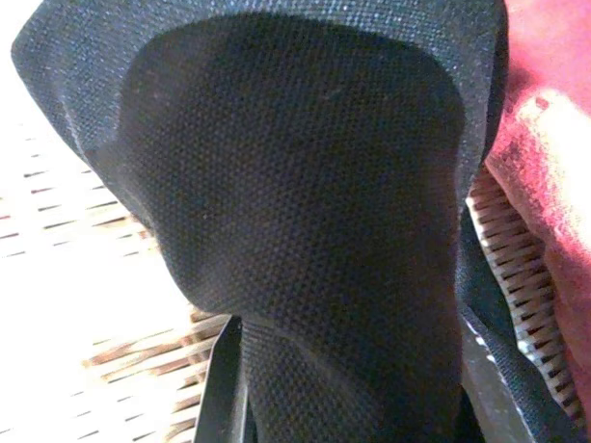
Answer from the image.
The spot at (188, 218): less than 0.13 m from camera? yes
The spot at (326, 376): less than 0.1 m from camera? yes
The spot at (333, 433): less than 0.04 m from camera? no
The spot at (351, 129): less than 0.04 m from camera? no
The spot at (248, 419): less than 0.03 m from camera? no
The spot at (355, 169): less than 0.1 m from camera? yes
